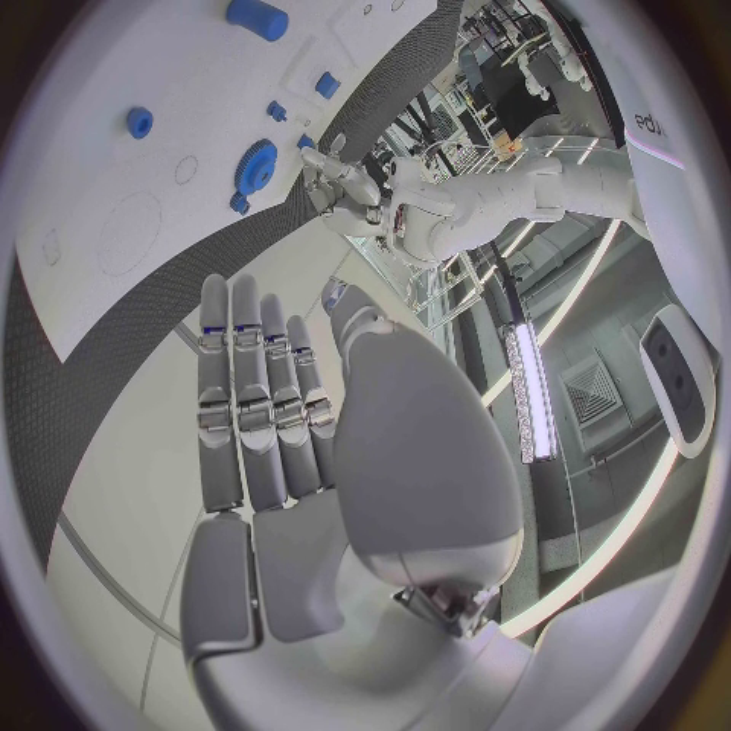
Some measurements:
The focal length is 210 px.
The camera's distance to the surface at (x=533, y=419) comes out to 485 millimeters.
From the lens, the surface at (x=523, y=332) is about 563 millimeters away.
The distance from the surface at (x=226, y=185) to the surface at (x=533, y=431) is 809 millimeters.
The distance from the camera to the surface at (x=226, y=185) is 170 millimeters.
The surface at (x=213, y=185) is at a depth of 153 millimeters.
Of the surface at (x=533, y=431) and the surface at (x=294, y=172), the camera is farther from the surface at (x=533, y=431).
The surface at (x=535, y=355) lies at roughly 519 millimeters from the camera.
